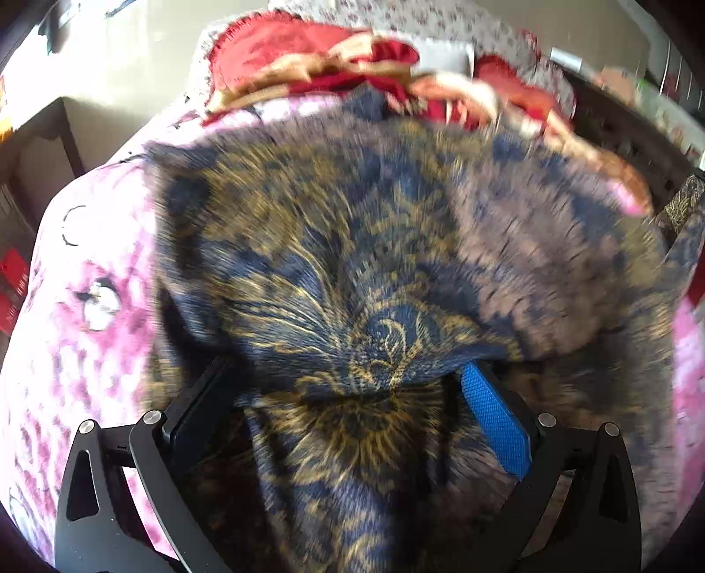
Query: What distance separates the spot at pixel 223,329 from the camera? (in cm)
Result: Looks like 11.1 centimetres.
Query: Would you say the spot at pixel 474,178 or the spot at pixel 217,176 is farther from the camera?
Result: The spot at pixel 474,178, I'd say.
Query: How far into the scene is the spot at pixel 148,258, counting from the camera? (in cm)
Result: About 14.2 centimetres from the camera.
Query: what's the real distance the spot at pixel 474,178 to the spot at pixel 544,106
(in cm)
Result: Somewhere around 78.4 centimetres.
